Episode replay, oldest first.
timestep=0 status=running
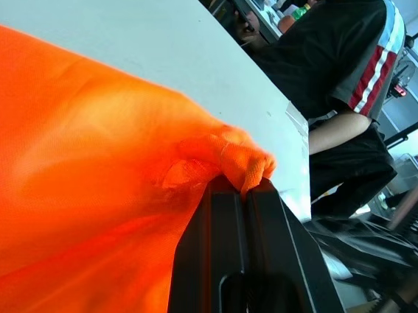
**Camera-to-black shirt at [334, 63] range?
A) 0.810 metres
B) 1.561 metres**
A)

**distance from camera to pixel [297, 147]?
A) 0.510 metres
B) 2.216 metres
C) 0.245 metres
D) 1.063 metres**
A)

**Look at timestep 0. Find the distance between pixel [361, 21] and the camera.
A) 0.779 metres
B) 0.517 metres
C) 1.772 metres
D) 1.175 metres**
A)

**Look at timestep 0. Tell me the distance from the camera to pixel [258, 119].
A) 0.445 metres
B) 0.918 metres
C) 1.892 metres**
A)

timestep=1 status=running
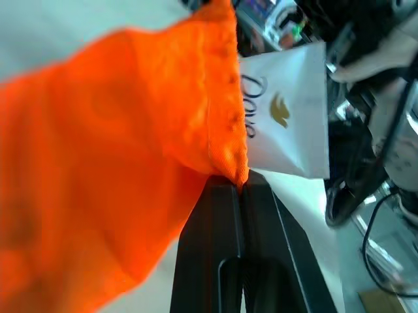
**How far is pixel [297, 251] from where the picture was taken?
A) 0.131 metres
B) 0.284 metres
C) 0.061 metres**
C)

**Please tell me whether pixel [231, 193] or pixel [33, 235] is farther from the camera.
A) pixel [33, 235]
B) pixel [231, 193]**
A)

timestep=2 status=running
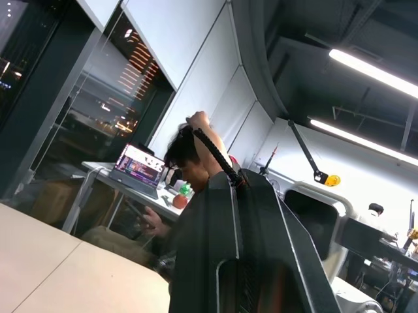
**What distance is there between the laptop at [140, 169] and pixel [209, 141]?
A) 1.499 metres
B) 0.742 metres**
A)

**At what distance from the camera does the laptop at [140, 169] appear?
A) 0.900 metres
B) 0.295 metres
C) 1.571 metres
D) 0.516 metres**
C)

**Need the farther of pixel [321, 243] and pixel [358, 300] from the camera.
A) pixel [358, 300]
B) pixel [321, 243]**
A)

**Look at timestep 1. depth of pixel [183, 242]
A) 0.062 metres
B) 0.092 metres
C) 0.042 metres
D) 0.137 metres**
A)

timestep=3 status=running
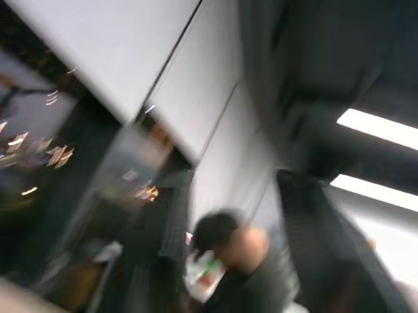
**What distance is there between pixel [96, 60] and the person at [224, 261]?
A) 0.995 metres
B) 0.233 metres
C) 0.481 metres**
A)

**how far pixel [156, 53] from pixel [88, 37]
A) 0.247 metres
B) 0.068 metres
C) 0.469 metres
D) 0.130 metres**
C)

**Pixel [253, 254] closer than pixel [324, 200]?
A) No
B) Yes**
A)

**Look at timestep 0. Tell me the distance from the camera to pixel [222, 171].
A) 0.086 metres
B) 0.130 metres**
A)

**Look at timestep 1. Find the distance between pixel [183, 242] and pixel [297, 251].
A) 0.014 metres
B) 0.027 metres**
B)

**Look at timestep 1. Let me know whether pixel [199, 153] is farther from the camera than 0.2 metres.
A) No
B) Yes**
A)

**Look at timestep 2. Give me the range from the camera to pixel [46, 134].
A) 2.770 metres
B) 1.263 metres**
B)

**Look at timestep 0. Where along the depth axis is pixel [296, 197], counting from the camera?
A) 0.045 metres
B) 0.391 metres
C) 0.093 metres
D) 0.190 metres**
B)

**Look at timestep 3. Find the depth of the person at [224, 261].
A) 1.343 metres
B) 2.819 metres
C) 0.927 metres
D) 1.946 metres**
C)

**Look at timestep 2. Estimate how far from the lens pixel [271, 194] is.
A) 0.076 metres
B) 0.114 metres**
A)

